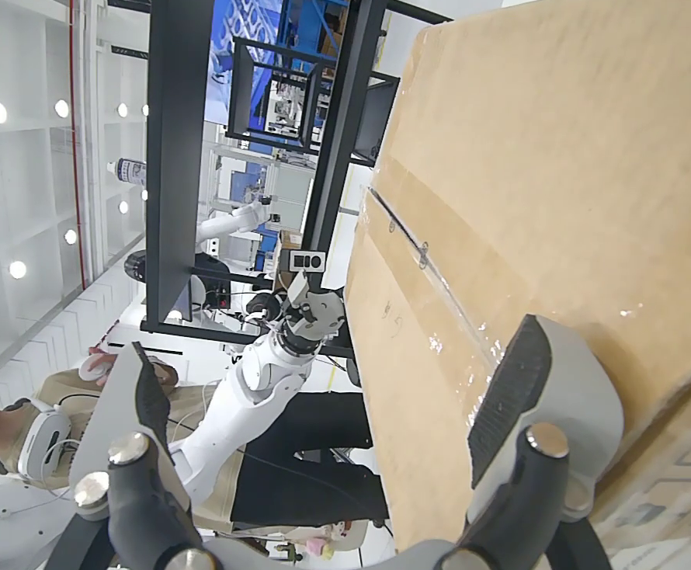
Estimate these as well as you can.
How far away does the spot at (640, 509) sit from the point where this was shot?
Answer:
Approximately 0.088 m.
How far away does the spot at (571, 356) sit from the point where this was shot?
Answer:
Approximately 0.081 m.
How far away does the spot at (429, 228) sit from the point where this was shot?
Answer:
Approximately 0.200 m.
How far away does the spot at (134, 453) sit from the point where this was shot?
Answer:
Approximately 0.072 m.
